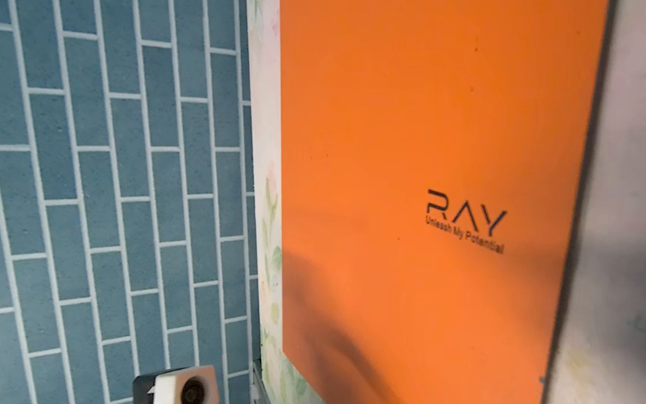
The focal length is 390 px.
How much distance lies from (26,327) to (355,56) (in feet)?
1.832

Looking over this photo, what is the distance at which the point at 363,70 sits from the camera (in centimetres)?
20.0

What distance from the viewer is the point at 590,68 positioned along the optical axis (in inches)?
3.59

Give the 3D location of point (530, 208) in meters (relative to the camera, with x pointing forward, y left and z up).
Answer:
(0.108, -0.061, -0.002)

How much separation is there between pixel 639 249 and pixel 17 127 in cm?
60.4

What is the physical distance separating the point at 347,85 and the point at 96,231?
18.10 inches

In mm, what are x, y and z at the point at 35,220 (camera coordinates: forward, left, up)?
(516, 354, -24)

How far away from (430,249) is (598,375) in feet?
0.234

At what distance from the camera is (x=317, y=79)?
0.258 m

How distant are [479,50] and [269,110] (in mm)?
325

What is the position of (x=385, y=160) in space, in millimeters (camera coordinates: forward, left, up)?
(183, -31, 18)

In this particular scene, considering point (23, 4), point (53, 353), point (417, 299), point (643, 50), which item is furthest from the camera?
point (53, 353)

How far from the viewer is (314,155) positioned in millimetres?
271

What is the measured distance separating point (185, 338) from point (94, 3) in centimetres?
43.4

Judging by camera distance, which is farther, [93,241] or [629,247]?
[93,241]

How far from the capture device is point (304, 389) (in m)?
0.358

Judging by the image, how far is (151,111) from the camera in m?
0.544

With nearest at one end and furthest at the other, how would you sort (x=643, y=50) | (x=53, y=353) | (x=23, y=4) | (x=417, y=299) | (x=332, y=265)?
1. (x=643, y=50)
2. (x=417, y=299)
3. (x=332, y=265)
4. (x=23, y=4)
5. (x=53, y=353)

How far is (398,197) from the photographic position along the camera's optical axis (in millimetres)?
173

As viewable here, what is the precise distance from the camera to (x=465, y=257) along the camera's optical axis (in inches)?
5.25

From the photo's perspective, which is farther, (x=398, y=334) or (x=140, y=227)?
(x=140, y=227)

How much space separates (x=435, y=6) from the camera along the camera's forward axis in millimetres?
145

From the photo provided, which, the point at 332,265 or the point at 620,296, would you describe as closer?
the point at 620,296
